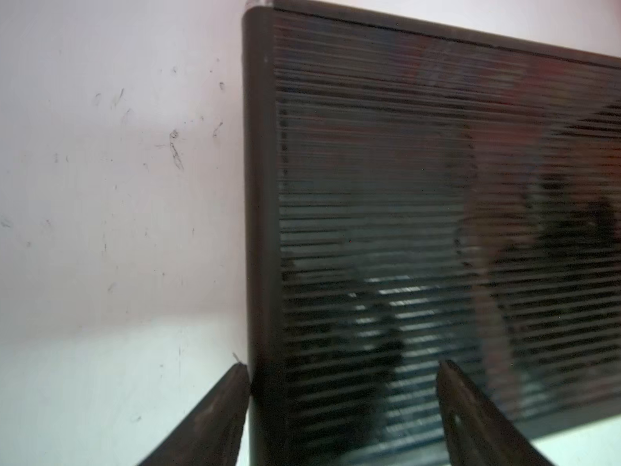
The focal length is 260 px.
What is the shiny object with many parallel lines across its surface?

A black rectangular case or panel

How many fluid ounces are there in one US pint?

16 US fluid ounces

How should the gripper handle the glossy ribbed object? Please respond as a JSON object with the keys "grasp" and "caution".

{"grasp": "Hold it by opposite edges with a gentle, even grip", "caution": "Avoid scratching the glossy surface"}

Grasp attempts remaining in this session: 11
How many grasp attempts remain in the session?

11 grasp attempts

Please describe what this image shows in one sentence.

A glossy black rectangular object with a ribbed, reflective surface lies on a scuffed white surface, with two dark gripper fingers visible at the bottom edge.

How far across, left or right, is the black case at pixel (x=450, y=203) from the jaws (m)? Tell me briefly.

It comes to 0.053 m right.

